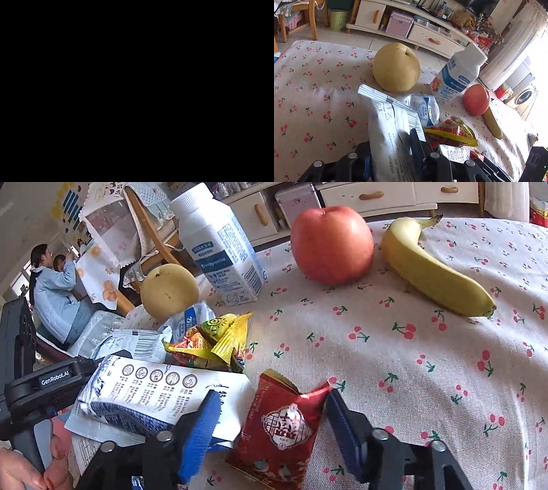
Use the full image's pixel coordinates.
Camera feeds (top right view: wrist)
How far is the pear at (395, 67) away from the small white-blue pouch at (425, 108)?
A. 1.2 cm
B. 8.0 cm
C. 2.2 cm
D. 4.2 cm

B. 8.0 cm

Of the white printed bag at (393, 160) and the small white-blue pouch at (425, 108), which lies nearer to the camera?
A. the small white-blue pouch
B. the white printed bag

B. the white printed bag

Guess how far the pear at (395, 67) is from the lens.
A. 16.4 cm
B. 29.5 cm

A. 16.4 cm

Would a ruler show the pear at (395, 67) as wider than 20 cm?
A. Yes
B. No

B. No

